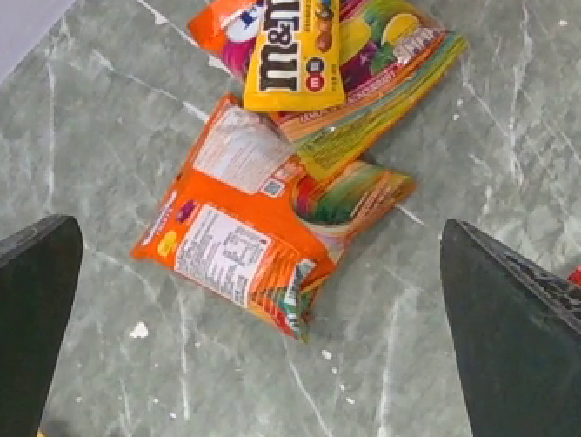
Query: Guess how far the spot at (103, 392) is from the lens.
A) 477 millimetres
B) 848 millimetres
Result: A
Query: For my depth test, please say which of the spot at (334, 145) and the spot at (470, 324) is the farther object.
A) the spot at (470, 324)
B) the spot at (334, 145)
Result: B
Query: Need depth of the spot at (37, 211) from the camera.
A) 357 millimetres
B) 539 millimetres
C) 237 millimetres
Result: B
Query: Judging from the image, how far is the spot at (37, 211) from the spot at (103, 392)?
A) 942 millimetres
B) 285 millimetres
C) 518 millimetres
D) 156 millimetres
Result: D
Query: Estimate how far from the lens the spot at (21, 23) is.
A) 352 millimetres
B) 576 millimetres
Result: B
